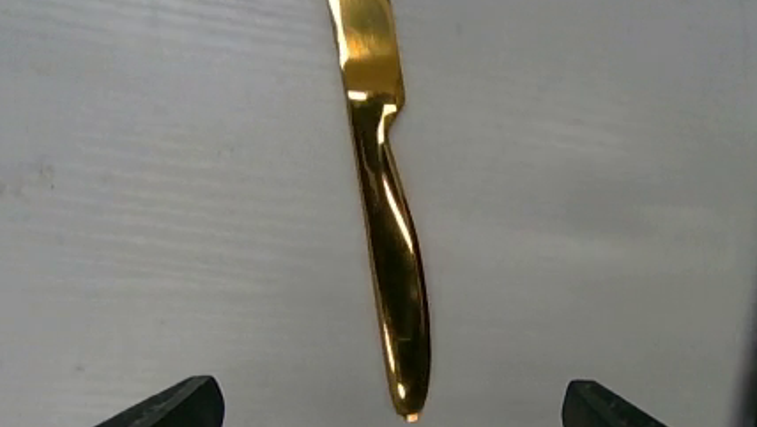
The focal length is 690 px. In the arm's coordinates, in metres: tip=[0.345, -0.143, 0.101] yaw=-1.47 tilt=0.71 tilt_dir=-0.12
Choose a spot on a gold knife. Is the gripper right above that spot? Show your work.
Gold knife: at (382, 162)
Spot straight below the gripper: (354, 318)
Offset right in the picture ≈ 0.010 m
Offset up in the picture ≈ 0.050 m
Picture right, in the arm's axes = (cos(yaw), sin(yaw)) = (cos(-1.47), sin(-1.47)) = (0.101, -0.995)
Picture up, in the arm's axes = (-sin(yaw), cos(yaw)) = (0.995, 0.101)
Move = offset right × picture right + offset up × picture up = 0.010 × (0.101, -0.995) + 0.050 × (0.995, 0.101) = (0.051, -0.005) m
New position = tip + move = (0.345, -0.143) + (0.051, -0.005) = (0.396, -0.148) m
Length of the move = √(0.051² + (-0.005)²) = 0.051 m
Lined up (within 0.02 m)? 0.051 ≥ 0.02, so no
